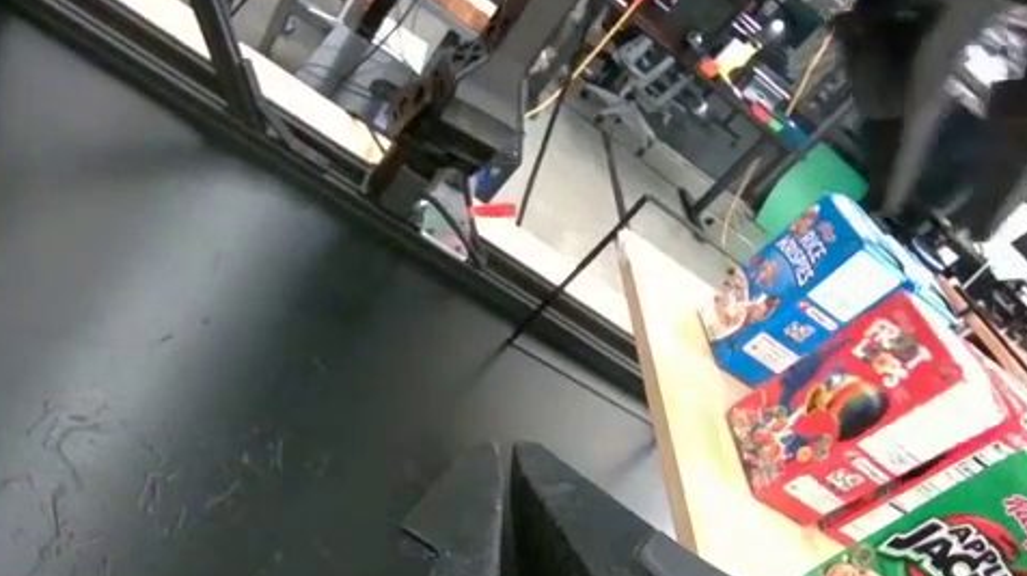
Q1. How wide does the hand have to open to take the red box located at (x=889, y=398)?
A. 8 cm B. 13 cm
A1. A

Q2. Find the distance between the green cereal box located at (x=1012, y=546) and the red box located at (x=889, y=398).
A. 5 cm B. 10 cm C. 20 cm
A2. B

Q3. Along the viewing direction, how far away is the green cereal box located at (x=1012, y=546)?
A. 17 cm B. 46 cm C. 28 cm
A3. C

